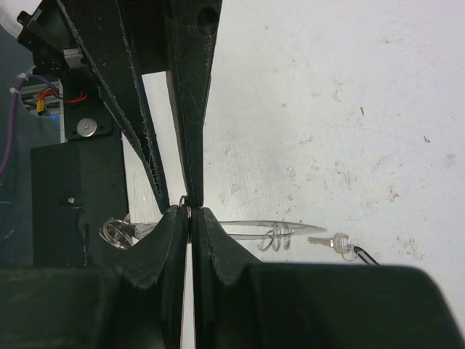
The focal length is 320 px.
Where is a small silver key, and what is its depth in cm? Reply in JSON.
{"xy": [337, 241], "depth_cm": 40.2}
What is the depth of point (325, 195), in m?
0.419
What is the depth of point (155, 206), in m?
0.428
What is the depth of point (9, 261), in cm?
41.9
